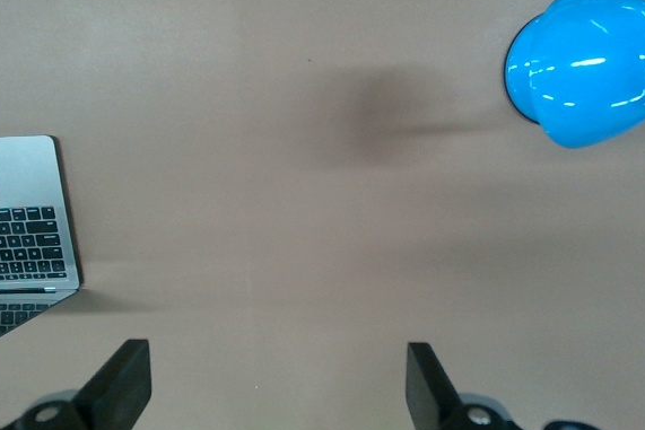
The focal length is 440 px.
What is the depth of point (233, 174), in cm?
56.6
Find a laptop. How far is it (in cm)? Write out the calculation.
Pixel: (12, 264)
Endpoints: (14, 137), (14, 327)
Size in the image = 327 − 137 = 190 px
Real size ≈ 24.1 cm
Depth = focal length × real size ÷ size in the image = 440 × 24.1 ÷ 190 = 55.8 cm
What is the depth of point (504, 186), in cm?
57.2
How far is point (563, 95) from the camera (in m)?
0.315
